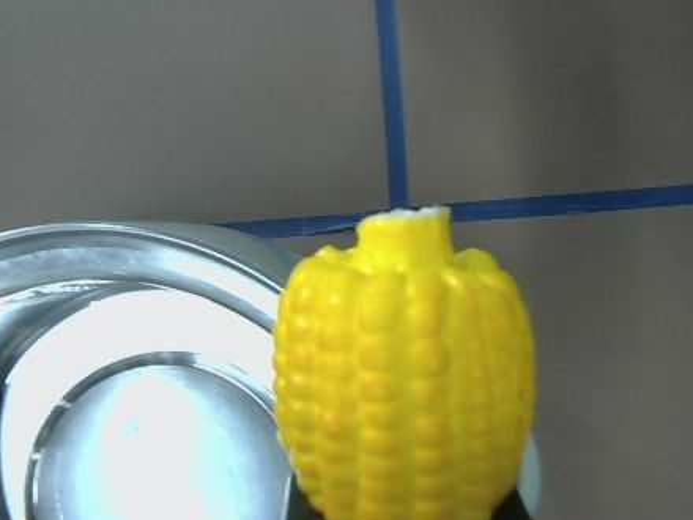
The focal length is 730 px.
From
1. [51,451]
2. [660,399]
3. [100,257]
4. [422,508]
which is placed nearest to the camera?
[422,508]

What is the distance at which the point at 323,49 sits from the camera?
0.377 metres

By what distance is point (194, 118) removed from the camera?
14.98 inches

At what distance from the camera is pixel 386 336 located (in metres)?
0.125

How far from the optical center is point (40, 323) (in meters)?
0.304

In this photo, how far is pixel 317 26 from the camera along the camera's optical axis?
37.7 centimetres

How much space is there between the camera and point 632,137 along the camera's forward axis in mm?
369

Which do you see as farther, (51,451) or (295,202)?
(295,202)

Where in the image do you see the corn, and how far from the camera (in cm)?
(403, 397), 12.4 cm

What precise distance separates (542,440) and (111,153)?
0.267 metres

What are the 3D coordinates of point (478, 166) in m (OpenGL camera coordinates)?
(0.067, 0.048, -0.373)

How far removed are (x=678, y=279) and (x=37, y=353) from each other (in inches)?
12.01

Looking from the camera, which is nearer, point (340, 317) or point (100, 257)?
point (340, 317)

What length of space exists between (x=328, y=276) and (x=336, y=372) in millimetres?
18

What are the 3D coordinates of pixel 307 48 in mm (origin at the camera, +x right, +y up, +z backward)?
(-20, 110, -378)

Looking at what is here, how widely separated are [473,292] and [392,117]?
25.7cm

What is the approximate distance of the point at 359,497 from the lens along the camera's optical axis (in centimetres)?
12.8

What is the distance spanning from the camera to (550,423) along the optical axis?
371 mm
